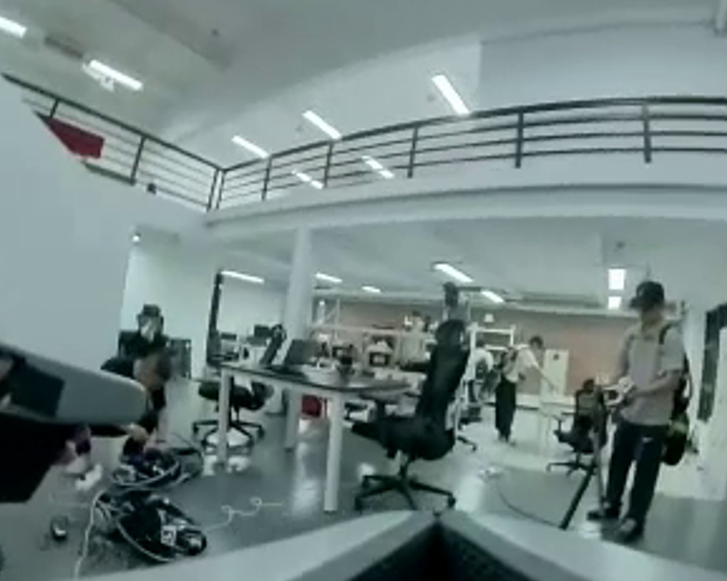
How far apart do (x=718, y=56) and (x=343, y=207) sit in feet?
15.125

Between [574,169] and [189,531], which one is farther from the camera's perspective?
[574,169]

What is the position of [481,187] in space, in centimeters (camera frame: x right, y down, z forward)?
(113.8, -103.7, 356.5)

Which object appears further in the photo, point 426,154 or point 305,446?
point 426,154

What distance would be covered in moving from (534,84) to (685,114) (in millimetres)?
1686

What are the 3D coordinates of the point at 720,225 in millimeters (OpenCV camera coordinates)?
(3050, -658, 2402)

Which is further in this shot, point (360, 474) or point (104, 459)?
point (360, 474)

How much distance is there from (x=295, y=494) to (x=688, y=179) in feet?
12.836

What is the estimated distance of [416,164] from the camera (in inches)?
173.01

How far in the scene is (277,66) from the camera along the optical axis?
19.809 feet

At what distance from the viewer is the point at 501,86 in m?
4.053

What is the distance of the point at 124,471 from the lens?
1957mm

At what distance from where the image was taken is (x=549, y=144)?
351.8cm

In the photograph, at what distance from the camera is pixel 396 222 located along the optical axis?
4263mm

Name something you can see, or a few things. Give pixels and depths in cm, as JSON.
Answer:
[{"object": "railed mezzanine", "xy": [597, 134], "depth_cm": 322.4}]

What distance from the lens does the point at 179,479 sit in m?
2.219

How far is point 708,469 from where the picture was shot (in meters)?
2.727

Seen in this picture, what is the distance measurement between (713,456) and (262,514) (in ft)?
14.063
